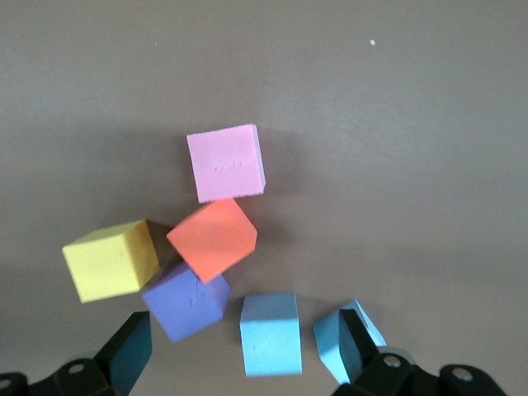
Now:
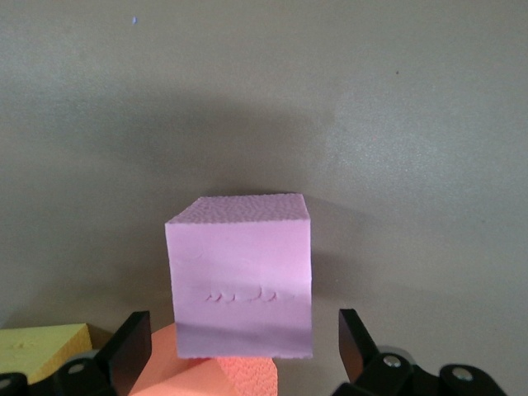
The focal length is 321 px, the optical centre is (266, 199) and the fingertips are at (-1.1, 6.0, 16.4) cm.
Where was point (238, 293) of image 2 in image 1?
[224, 165]
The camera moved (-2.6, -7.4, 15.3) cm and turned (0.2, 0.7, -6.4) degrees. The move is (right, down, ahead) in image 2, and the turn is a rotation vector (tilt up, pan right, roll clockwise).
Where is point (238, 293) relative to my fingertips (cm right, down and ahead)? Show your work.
Match in image 1: (224, 165)
Lens distortion: small
With the camera's turn undone = (224, 165) rotated by (-0.2, -0.7, 6.4) degrees = (224, 161)
Parallax in y = 161 - 293 = -132 px
Pixels from centre = 161 - 199 = -38 px
Depth = (focal length × move down - pixels from centre × move ahead) / parallax = (321 × (-7.4) - (-38) × 15.3) / (-132) = (-2375.4 - (-581.4)) / (-132) = -1794 / (-132) = 13.6 cm
Right of the camera = (x - centre x) × depth / focal length = (238 - 266) × 13.6 / 321 = -1.2 cm
Down from the camera = (y - centre y) × depth / focal length = (293 - 199) × 13.6 / 321 = 4.0 cm
From the fingertips = (right, down, depth) - fingertips = (-1.2, 4.0, 13.6) - (-1.1, 6.0, 16.4) = (-0.1, -2.0, -2.8) cm
Would the fingertips close on that exact spot? no
